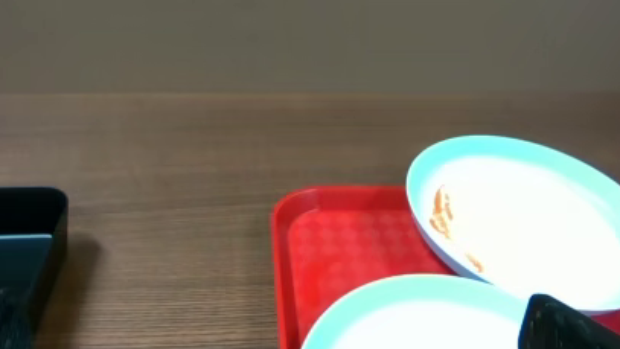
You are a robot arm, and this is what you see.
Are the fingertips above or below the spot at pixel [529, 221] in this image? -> In the image, the fingertips are below the spot at pixel [529, 221].
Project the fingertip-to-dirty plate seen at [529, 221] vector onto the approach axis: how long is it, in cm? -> Around 26.6 cm forward.
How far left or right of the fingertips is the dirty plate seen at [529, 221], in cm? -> Close to 20.9 cm to the right.
